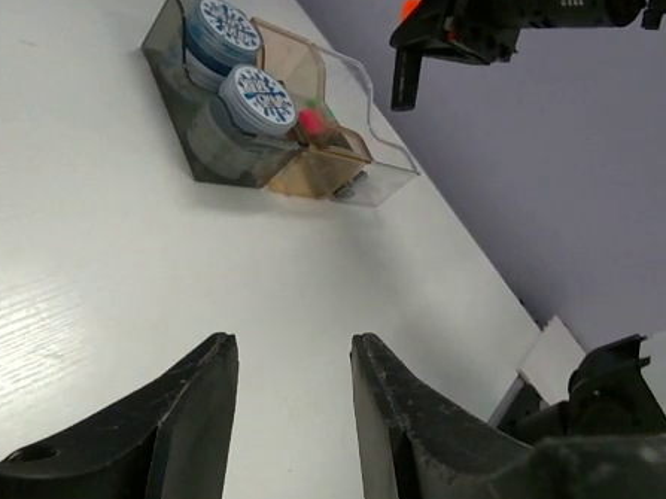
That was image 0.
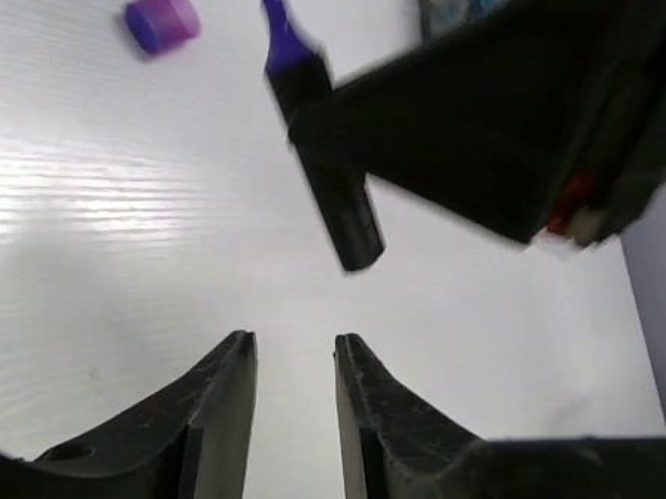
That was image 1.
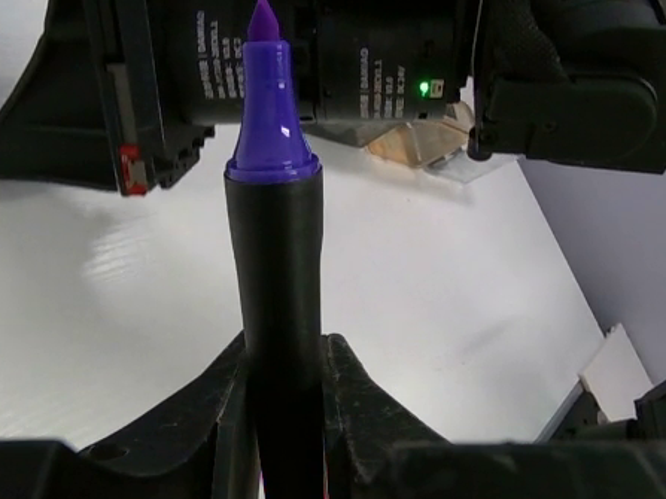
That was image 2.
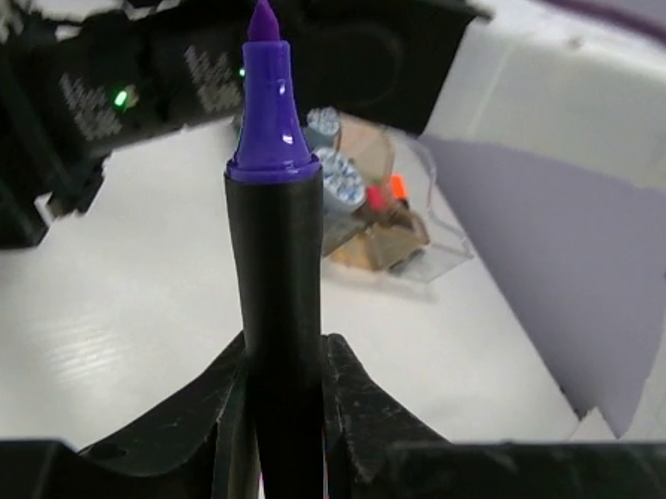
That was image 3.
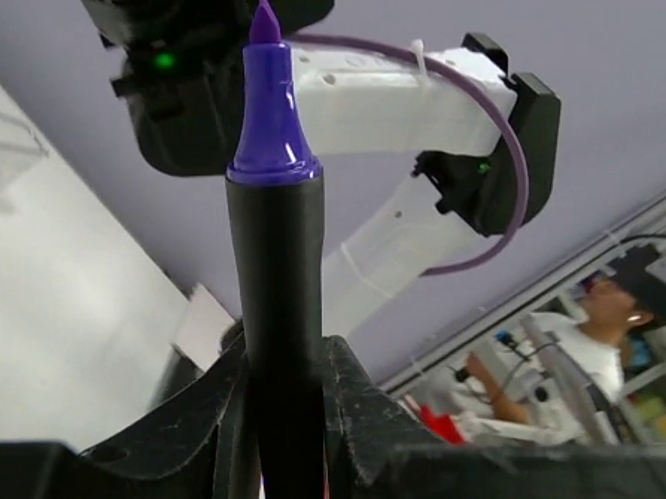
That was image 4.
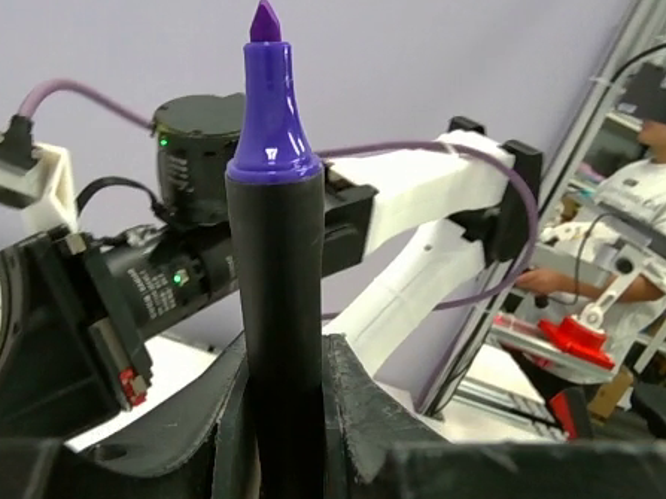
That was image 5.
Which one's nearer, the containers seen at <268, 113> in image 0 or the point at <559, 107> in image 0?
The nearer one is the containers seen at <268, 113> in image 0.
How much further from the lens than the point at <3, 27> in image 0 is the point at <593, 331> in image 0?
The point at <593, 331> in image 0 sits 0.364 meters further back.
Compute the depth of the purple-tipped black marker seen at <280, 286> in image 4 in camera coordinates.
About 0.096 meters.
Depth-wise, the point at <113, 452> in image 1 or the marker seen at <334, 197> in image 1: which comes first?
The nearer one is the point at <113, 452> in image 1.
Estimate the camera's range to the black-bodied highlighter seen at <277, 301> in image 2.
Roughly 0.097 meters.
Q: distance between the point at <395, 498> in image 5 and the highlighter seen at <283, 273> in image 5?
Roughly 0.066 meters.
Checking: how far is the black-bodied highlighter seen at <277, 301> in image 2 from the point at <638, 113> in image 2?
~0.150 meters
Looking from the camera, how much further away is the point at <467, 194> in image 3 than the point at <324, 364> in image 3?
0.764 meters more distance.
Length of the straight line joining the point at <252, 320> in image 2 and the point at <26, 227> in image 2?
Estimated: 0.206 meters.
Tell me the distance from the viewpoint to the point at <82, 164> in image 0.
I'd say 0.393 meters.
